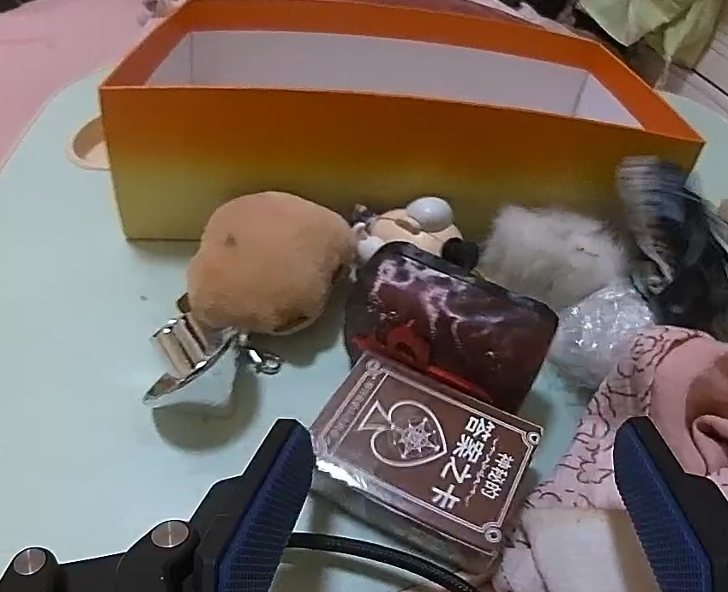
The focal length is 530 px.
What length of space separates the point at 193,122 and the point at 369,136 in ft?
0.204

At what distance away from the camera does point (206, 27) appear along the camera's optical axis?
257mm

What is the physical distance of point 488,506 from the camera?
117mm

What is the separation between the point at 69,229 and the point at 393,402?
16.8cm

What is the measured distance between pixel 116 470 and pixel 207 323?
0.181ft

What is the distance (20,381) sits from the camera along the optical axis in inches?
6.06

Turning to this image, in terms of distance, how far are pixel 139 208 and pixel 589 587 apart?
0.198 m

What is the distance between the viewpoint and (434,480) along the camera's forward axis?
0.122m

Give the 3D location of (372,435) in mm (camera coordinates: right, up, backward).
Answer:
(2, -35, -130)

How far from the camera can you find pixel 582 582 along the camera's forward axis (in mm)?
105

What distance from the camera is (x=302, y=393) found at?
163mm

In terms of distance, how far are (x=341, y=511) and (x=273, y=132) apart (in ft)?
0.403

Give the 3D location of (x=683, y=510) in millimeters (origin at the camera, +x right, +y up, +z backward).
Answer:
(51, -36, -70)

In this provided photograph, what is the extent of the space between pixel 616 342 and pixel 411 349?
6.3 centimetres

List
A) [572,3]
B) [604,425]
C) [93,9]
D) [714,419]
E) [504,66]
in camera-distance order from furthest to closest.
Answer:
1. [572,3]
2. [93,9]
3. [504,66]
4. [604,425]
5. [714,419]

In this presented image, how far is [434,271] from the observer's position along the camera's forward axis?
0.496 ft

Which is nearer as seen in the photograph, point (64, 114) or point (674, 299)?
point (674, 299)

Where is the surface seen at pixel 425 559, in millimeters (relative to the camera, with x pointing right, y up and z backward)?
(13, -65, -118)

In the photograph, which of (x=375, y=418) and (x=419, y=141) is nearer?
(x=375, y=418)

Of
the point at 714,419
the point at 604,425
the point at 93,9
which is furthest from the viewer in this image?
the point at 93,9

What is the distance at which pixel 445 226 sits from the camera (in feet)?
0.597

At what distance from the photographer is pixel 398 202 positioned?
0.648 feet
